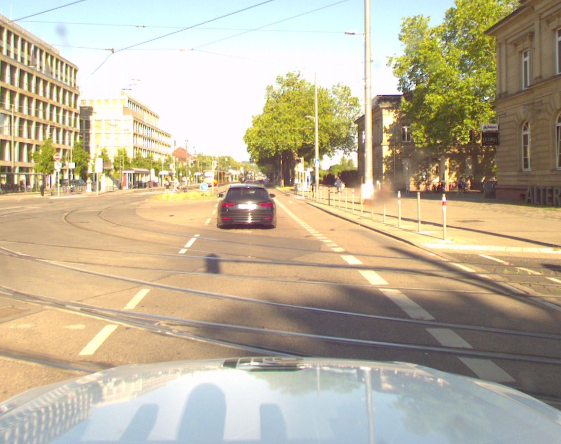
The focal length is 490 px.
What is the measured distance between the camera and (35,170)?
67.2 metres

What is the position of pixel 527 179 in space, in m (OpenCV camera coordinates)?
(13.17, -2.32, 27.03)

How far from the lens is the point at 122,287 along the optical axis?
687 cm

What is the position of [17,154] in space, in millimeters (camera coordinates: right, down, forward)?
(-39980, -10127, 71781)

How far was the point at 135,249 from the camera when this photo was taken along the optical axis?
34.8 ft

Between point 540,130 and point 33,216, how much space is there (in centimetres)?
2409

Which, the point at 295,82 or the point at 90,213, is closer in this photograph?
the point at 90,213

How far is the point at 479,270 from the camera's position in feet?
27.3

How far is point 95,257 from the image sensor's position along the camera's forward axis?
9571 mm

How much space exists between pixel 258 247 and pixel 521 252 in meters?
5.30

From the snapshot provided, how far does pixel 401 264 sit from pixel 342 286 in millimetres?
2088

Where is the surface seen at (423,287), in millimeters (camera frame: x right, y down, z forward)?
(1963, 860, 7083)

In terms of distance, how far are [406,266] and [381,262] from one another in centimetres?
51

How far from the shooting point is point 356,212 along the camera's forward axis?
74.4 ft

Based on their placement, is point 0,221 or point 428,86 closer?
point 0,221

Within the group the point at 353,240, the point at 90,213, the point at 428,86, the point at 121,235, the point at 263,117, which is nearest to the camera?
the point at 353,240

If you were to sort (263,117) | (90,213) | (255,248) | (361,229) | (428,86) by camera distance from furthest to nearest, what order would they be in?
1. (263,117)
2. (428,86)
3. (90,213)
4. (361,229)
5. (255,248)

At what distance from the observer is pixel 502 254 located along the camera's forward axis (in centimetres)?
994

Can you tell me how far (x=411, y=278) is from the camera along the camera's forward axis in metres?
7.56

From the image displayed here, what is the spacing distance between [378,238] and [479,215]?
7739 millimetres

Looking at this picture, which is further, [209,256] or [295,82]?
[295,82]

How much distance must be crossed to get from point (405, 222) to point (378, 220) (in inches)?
43.6

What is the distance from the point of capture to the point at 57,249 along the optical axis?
10635 millimetres
